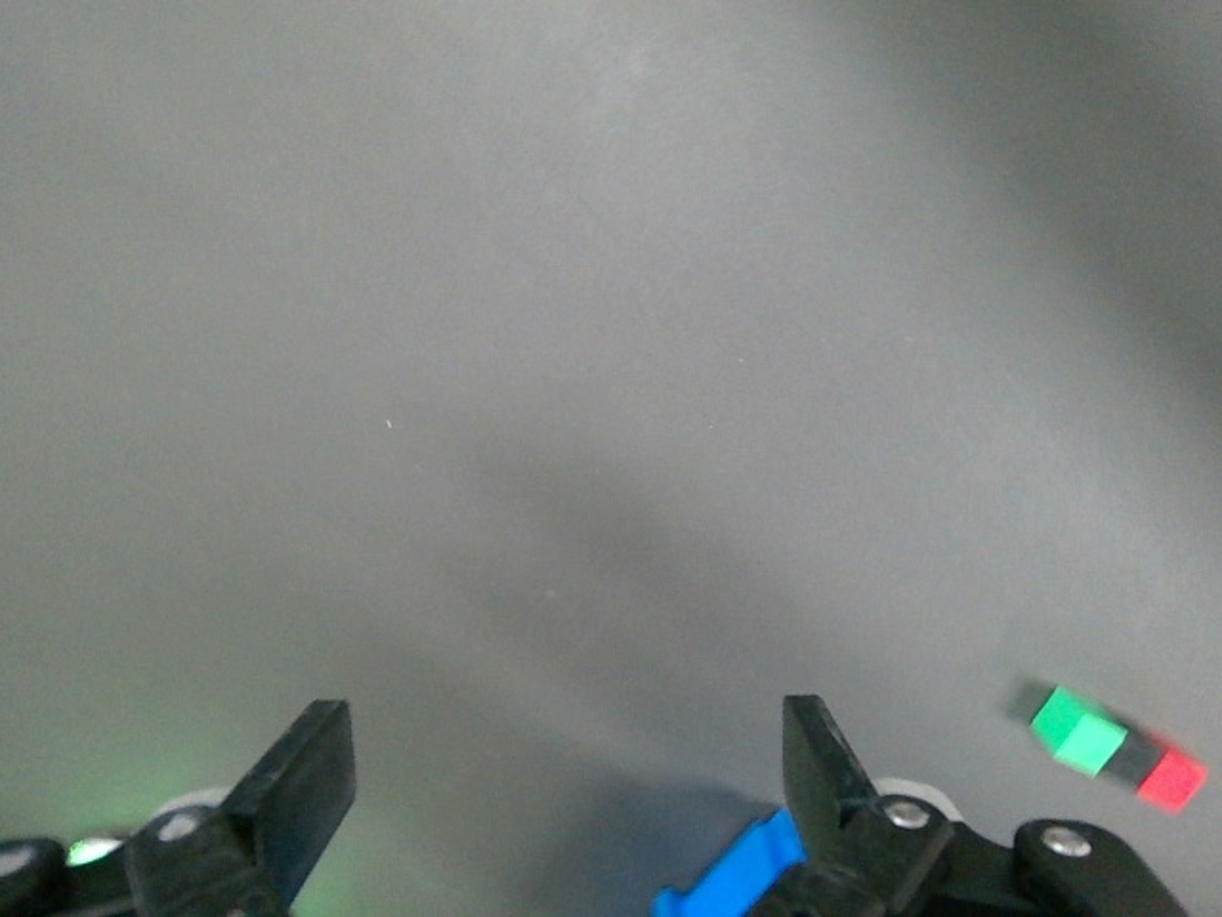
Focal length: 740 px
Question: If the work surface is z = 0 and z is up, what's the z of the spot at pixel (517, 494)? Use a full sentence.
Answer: The spot at pixel (517, 494) is 0 mm above the work surface.

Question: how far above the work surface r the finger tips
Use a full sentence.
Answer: The fingertips are 332 mm off the work surface.

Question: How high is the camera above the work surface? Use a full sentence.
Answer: The lens's height over the work surface is 472 mm.

